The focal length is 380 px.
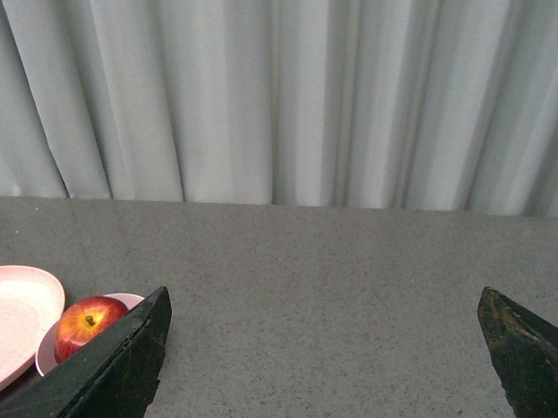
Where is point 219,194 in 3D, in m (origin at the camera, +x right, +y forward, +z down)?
(-0.115, 0.732, -0.027)

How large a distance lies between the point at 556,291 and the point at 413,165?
0.317m

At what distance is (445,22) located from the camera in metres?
0.585

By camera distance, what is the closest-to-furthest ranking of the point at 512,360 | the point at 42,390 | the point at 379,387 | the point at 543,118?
1. the point at 42,390
2. the point at 512,360
3. the point at 379,387
4. the point at 543,118

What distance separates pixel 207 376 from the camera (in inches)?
15.85

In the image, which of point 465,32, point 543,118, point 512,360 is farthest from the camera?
point 543,118

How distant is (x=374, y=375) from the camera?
0.400 metres

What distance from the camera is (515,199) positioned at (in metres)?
0.697

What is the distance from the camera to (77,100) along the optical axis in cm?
64.1

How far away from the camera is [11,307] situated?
0.490 m

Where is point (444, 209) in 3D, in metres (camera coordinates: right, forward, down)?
(0.323, 0.727, 0.000)

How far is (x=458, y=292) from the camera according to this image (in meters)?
0.511

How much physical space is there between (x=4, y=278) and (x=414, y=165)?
0.696 metres

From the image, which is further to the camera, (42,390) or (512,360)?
(512,360)

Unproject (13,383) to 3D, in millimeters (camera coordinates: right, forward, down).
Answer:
(-281, 399, 185)

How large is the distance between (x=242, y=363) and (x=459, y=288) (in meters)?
0.315

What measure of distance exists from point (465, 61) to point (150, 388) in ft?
2.177

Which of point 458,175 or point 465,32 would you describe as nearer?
point 465,32

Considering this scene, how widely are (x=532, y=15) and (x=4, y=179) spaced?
97.7 cm

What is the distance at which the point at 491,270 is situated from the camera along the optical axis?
21.73 inches

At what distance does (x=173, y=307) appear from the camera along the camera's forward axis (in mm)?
493

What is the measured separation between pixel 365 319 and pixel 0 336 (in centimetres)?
44.3
